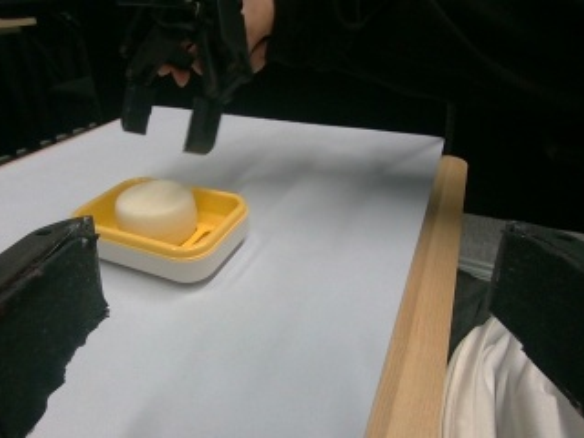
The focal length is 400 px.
Question: Does the soap at <154, 210> appear deeper in the image than the surface at <55, 329>? Write 1 for yes and 0 for no.
Answer: 1

Question: Need depth of the dish at <223, 241> from the camera. Use mm.
Answer: 294 mm

Question: Need depth of the surface at <139, 232> from the camera. Use mm.
Answer: 292 mm

Question: Tell me the distance from the viewpoint to the surface at <239, 145>. Use mm.
Answer: 552 mm

Question: Guess how far the surface at <84, 250> is from the lens. Use mm.
Answer: 80 mm

Question: Tell me the distance between the camera and the surface at <342, 177>. Use mm.
Answer: 457 mm

Question: I'd like the distance from the camera to the surface at <126, 183>. Use mm.
Answer: 355 mm

Question: Can you estimate how far the dish at <223, 241> is from the soap at <154, 210>? Use mm.
Answer: 58 mm

